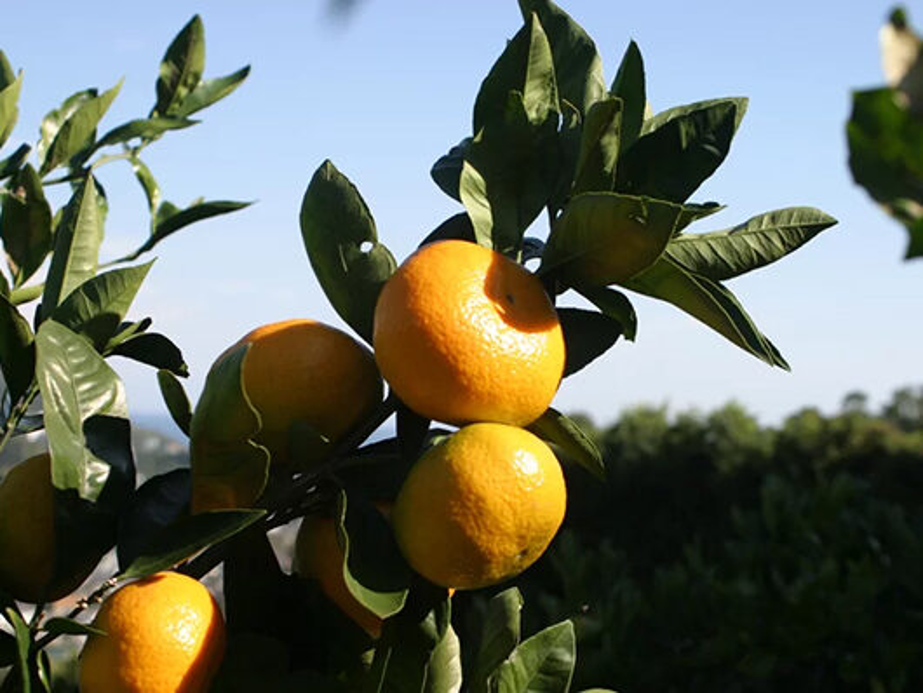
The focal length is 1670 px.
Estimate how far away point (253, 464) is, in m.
0.542
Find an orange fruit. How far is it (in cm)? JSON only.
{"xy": [469, 336], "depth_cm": 54.1}
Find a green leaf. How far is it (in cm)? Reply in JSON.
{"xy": [343, 248], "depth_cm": 57.8}
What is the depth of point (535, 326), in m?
0.556
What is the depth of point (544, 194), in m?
0.584
